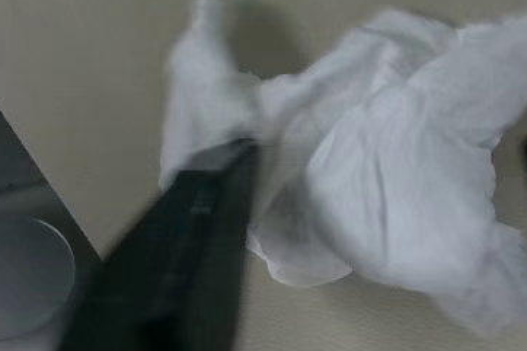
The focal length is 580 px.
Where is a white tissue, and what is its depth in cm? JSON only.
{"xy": [376, 184], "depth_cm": 8.8}
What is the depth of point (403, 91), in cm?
9.4
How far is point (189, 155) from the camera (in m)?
0.094
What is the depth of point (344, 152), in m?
0.092
